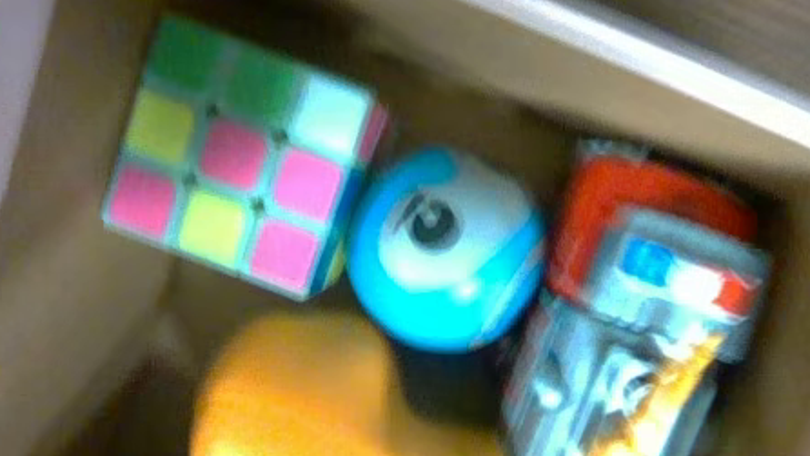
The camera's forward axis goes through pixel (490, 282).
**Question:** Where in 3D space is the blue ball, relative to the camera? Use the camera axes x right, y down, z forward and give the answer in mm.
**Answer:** (-12, -9, 162)

